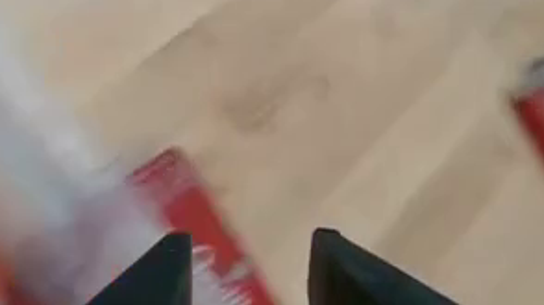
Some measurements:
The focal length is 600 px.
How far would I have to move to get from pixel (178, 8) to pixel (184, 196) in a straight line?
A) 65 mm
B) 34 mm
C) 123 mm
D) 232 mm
C
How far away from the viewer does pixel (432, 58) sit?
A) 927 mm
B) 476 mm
B
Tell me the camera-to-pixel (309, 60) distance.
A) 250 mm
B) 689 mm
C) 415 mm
C
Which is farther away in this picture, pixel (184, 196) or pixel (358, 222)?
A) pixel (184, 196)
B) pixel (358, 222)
B
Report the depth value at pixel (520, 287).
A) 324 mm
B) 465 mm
B
